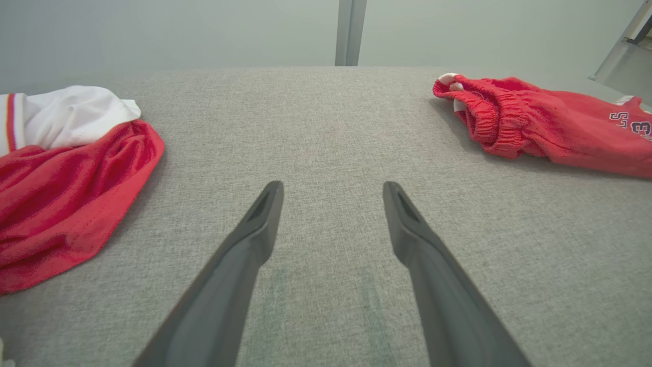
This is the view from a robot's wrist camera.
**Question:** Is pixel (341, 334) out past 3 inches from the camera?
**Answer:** Yes.

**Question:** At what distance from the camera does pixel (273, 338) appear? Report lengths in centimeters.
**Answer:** 11.9 centimeters.

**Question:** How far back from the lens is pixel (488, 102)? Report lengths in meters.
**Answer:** 0.220 meters.

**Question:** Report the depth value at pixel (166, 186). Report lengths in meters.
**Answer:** 0.173 meters.

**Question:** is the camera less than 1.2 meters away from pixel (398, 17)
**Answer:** Yes.

